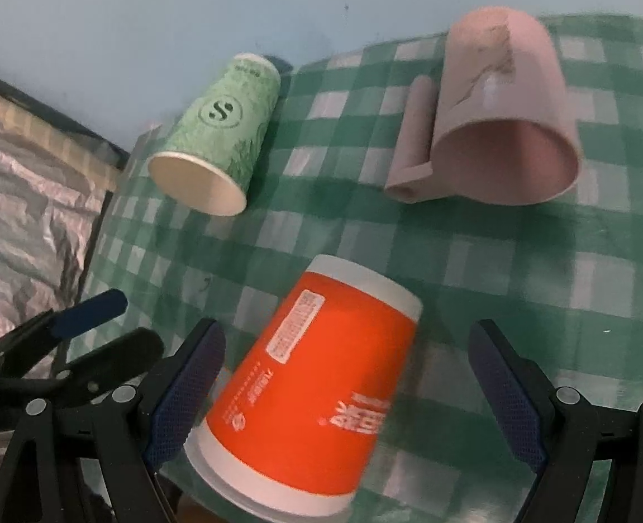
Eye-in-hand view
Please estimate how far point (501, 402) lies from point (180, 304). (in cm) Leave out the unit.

26.3

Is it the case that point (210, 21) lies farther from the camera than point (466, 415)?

yes

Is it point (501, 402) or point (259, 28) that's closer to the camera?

point (501, 402)

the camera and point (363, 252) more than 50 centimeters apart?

no

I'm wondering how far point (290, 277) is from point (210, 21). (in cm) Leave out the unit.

25.5

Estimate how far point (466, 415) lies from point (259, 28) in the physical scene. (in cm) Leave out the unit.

33.9

